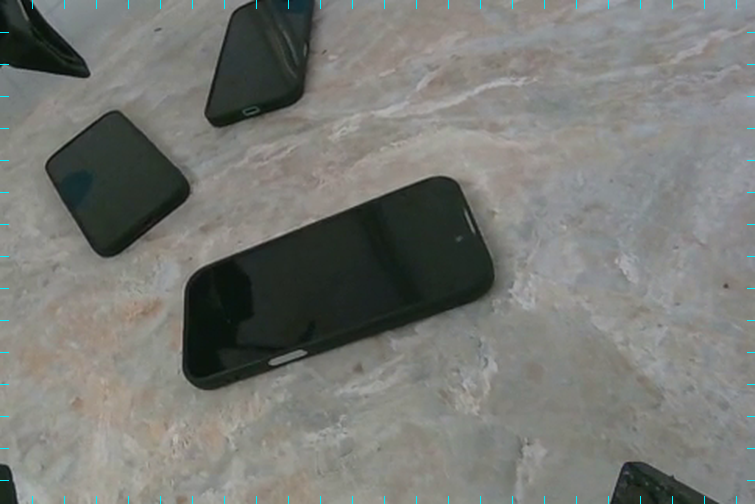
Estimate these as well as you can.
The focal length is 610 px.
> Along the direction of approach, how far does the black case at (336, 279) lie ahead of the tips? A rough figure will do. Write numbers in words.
Nineteen centimetres
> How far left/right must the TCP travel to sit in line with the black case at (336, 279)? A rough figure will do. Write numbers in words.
Right by one centimetre
